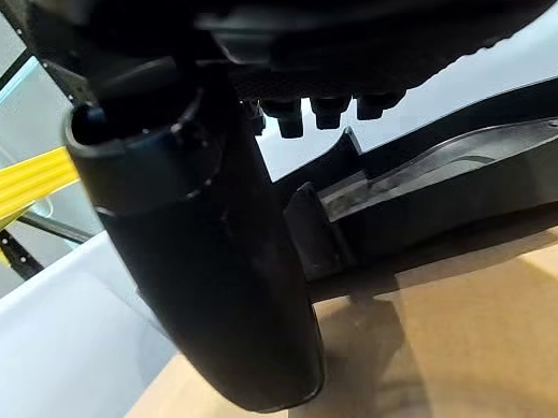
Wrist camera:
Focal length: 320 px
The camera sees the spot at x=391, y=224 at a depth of 11.7 cm.
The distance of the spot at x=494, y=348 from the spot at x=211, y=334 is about 6.7 cm.
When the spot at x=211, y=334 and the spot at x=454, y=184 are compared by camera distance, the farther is the spot at x=454, y=184.
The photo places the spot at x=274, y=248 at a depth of 6.4 cm.
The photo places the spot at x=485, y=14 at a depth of 5.1 cm.
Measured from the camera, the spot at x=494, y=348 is 7.6 cm away.
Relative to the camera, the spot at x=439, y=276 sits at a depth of 10.9 cm.
